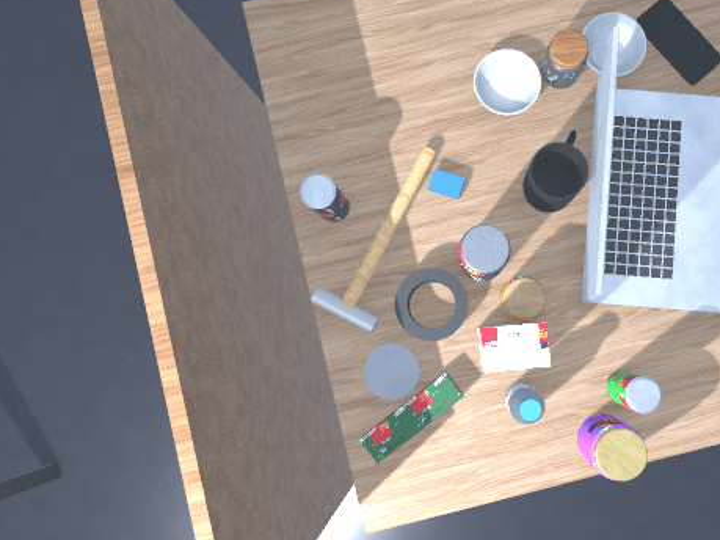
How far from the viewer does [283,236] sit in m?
1.495

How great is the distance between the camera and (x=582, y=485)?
5.412 feet

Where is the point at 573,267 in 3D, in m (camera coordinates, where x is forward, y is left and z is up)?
(1.050, -0.353, 0.004)

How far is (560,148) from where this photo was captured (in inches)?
38.57

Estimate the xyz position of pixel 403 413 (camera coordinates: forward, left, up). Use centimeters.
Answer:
(103.2, -7.3, -22.5)

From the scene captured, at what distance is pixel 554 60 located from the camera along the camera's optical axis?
99.2 cm

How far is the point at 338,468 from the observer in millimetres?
1442

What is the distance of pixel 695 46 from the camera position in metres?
1.041

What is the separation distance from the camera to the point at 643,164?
1.033m

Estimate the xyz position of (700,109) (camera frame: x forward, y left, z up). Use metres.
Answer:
(1.028, -0.564, 0.267)

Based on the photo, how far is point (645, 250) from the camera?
1021 millimetres

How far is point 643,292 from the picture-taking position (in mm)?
1017
